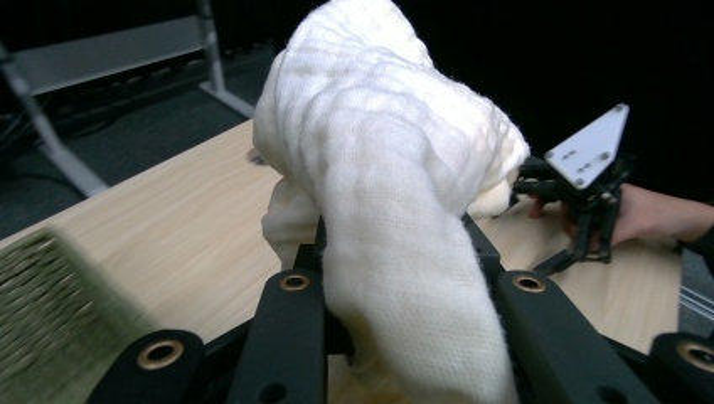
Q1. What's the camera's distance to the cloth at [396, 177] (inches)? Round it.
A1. 3 in

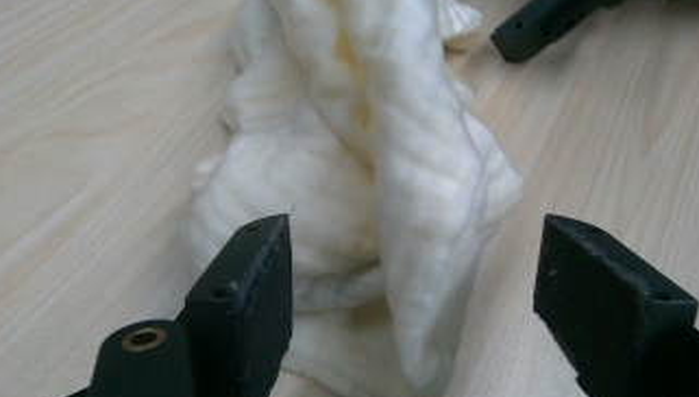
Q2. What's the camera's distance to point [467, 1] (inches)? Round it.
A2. 9 in

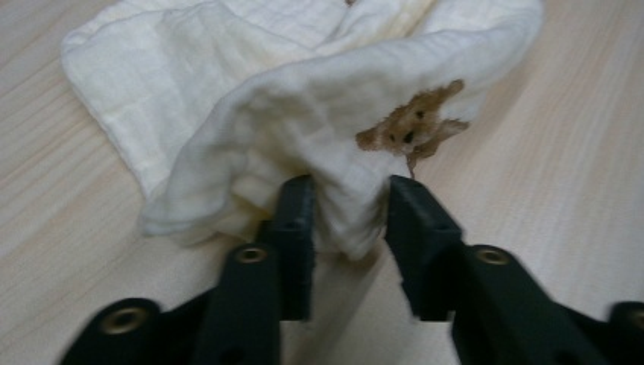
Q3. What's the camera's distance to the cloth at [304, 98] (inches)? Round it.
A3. 3 in

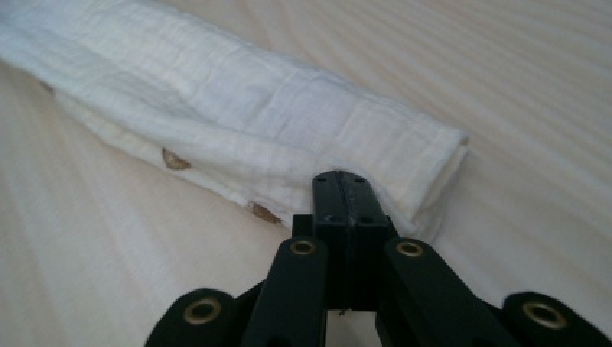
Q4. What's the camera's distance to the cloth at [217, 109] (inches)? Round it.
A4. 5 in

